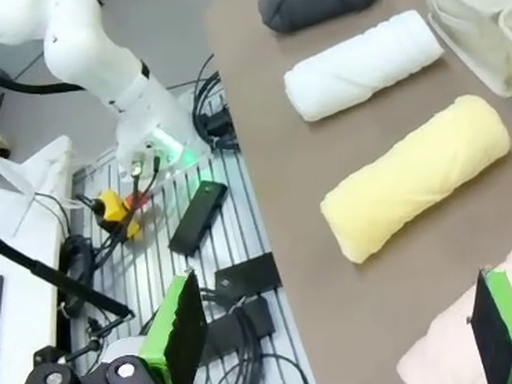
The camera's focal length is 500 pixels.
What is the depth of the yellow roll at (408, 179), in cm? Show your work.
Real size: about 21.7 cm
Edge pixels: (335, 235), (495, 113)
Apparent size = sqrt((495 - 335)^2 + (235 - 113)^2) = 201 px
Depth = focal length * real size / apparent size = 500 * 21.7 / 201 = 54.0 cm
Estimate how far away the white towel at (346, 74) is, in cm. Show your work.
Real size: about 21.1 cm
Edge pixels: (292, 102), (431, 32)
Apparent size = sqrt((431 - 292)^2 + (102 - 32)^2) = 156 px
Depth = focal length * real size / apparent size = 500 * 21.1 / 156 = 67.6 cm
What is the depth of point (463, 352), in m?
0.387
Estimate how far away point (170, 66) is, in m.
2.759
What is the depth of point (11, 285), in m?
0.933
